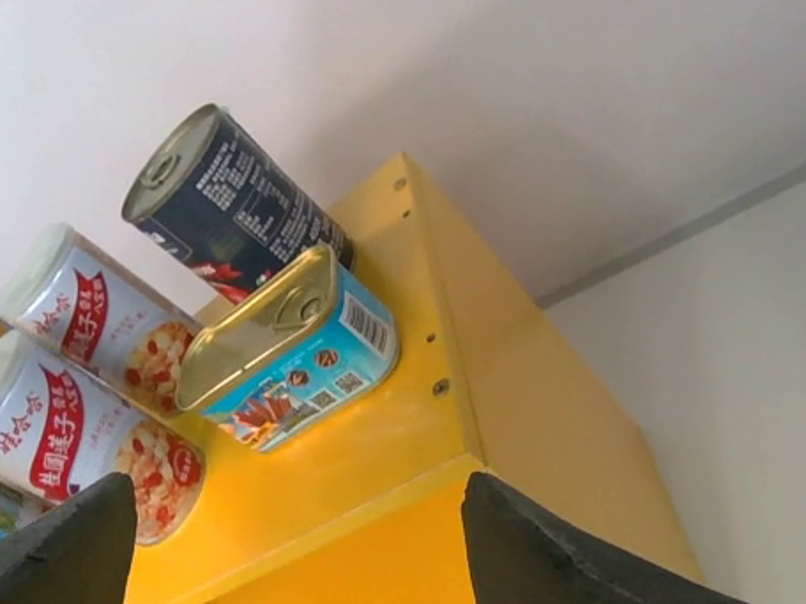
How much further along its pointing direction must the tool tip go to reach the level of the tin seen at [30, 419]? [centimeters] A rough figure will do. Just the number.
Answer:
11
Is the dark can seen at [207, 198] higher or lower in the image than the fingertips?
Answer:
higher
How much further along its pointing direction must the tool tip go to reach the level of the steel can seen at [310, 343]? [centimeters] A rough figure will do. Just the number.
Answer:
12
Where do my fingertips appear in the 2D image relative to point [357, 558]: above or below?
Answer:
above
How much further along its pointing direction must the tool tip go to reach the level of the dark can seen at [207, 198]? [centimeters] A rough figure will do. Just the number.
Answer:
20
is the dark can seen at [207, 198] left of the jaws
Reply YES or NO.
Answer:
YES
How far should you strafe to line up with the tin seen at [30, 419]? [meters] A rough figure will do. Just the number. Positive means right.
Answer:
-0.12
